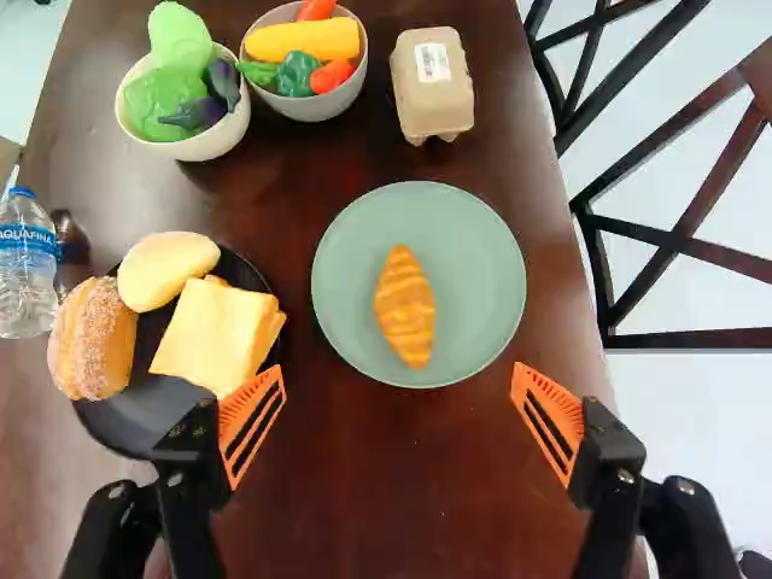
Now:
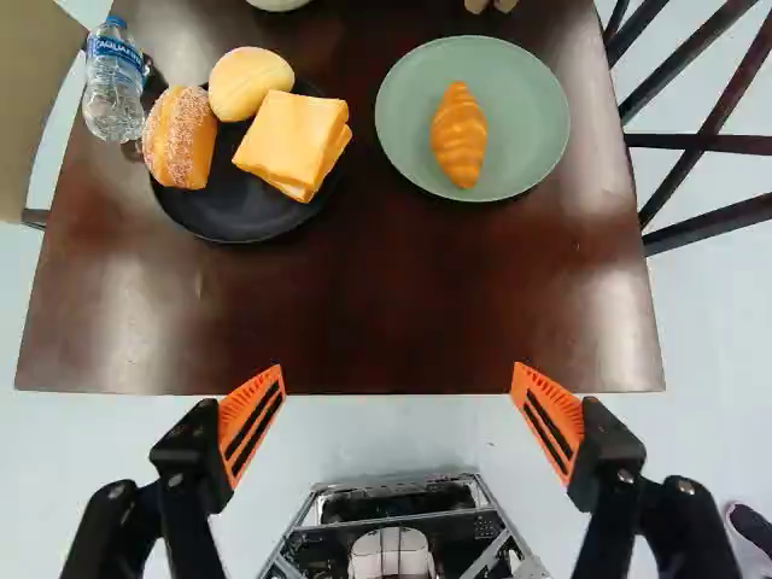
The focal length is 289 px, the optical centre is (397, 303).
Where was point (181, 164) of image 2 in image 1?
[92, 383]
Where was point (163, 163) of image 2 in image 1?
[72, 383]
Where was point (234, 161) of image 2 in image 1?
[152, 369]
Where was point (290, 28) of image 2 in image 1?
[217, 177]
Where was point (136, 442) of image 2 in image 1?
hidden
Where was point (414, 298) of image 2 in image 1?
[365, 506]
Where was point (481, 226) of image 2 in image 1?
[436, 409]
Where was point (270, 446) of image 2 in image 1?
hidden
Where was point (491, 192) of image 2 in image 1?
[442, 374]
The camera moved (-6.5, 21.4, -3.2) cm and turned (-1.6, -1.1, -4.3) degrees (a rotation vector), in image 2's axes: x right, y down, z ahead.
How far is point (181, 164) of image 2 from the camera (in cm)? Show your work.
Match in image 1: (92, 383)
Lens distortion: small
Corrected for the turn = (92, 383) rotated by (1.6, 1.1, 4.3) degrees = (101, 351)
Shift in y = 351 − 164 = 187 px
Pixels from centre = 351 − 303 = 48 px
Depth = (focal length × move down − pixels from centre × move ahead) ÷ shift = (289 × 21.4 − 48 × (-3.2)) ÷ 187 = (6184.6 − (-153.6)) ÷ 187 = 6338.2 ÷ 187 = 33.9 cm
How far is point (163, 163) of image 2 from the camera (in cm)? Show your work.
Match in image 1: (72, 383)
Lens distortion: too large to triangulate
Depth by eye ≈ 33.2 cm
